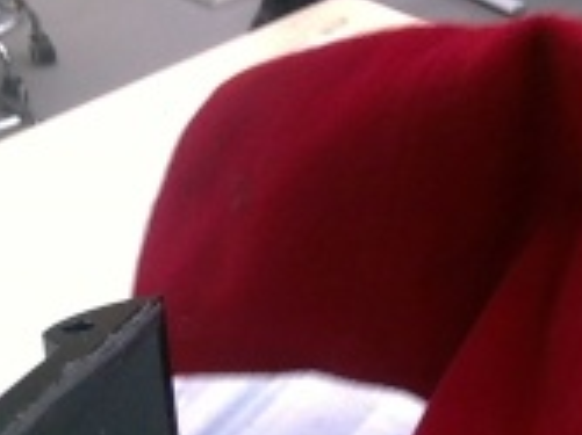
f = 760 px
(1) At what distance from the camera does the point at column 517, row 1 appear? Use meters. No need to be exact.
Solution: 2.33
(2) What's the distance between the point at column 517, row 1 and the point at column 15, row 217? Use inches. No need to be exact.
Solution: 85
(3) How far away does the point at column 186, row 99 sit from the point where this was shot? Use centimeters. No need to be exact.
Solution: 57
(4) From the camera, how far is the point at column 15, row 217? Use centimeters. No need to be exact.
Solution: 46
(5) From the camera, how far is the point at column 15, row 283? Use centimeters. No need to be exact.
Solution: 42
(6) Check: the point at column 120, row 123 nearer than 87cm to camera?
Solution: yes
